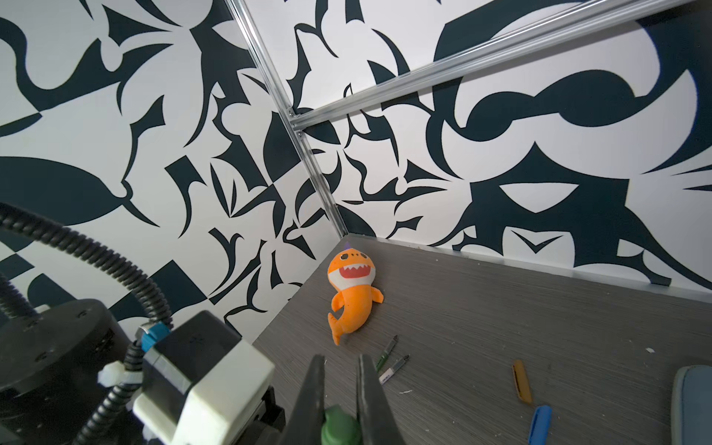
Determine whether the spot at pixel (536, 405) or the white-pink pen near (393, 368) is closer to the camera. the spot at pixel (536, 405)
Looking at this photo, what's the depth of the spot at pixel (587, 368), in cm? around 37.2 centimeters
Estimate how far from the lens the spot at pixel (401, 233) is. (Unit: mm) around 782 millimeters
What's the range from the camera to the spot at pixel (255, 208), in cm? around 74.3 centimeters
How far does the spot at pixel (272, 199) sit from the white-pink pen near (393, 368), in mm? around 544 millimeters
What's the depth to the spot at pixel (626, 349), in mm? around 370 millimeters
